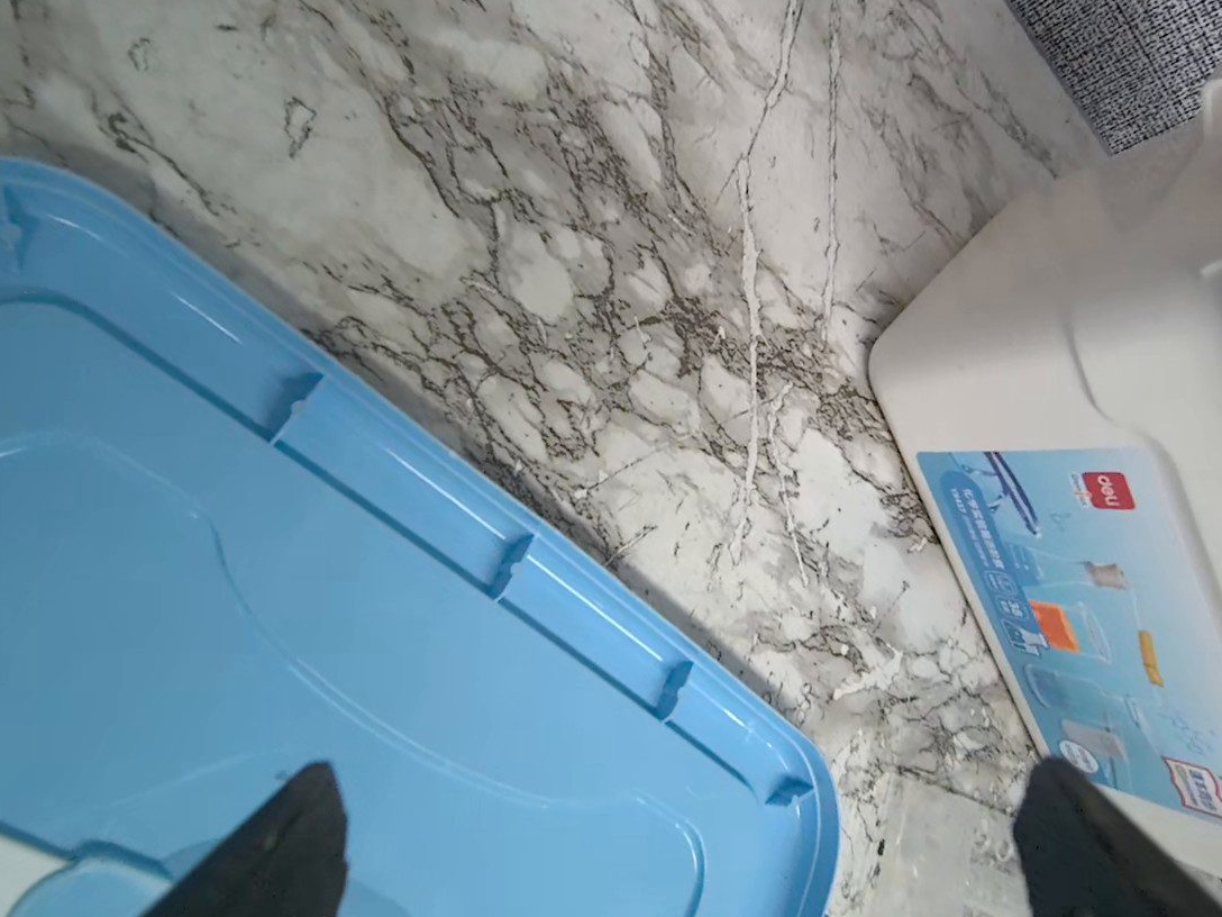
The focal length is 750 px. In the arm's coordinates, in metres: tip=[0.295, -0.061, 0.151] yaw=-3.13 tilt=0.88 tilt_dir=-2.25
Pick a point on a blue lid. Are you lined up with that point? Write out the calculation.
Blue lid: at (15, 551)
Where the gripper would land, going straight down: (357, 653)
Offset right in the picture ≈ -0.073 m
Offset up in the picture ≈ 0.027 m
Picture right, in the arm's axes = (cos(yaw), sin(yaw)) = (cos(-3.13), sin(-3.13)) = (-1.000, -0.012)
Picture up, in the arm's axes = (-sin(yaw), cos(yaw)) = (0.012, -1.000)
Move = offset right × picture right + offset up × picture up = -0.073 × (-1.000, -0.012) + 0.027 × (0.012, -1.000) = (0.073, -0.026) m
Target = tip + move = (0.295, -0.061) + (0.073, -0.026) = (0.368, -0.087) m
Length of the move = √(0.073² + (-0.026)²) = 0.077 m
Lined up (within 0.02 m)? 0.077 ≥ 0.02, so no
